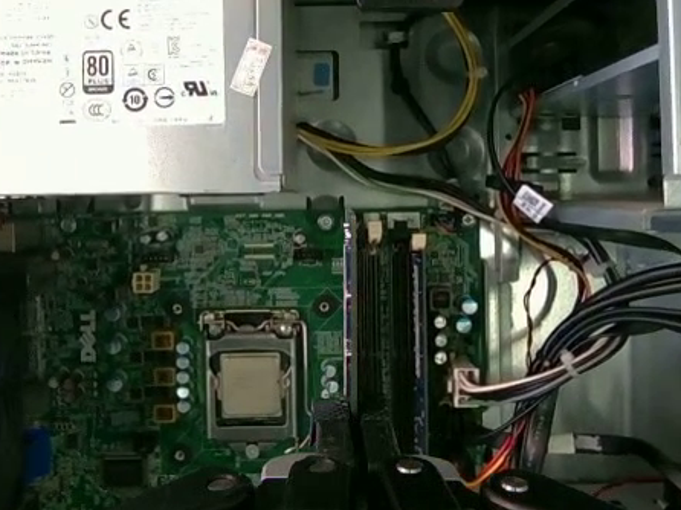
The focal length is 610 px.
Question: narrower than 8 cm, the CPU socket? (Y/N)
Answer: Y.

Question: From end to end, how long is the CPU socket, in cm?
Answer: Approximately 6.5 cm.

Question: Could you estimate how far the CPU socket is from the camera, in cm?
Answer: The depth is 30.2 cm.

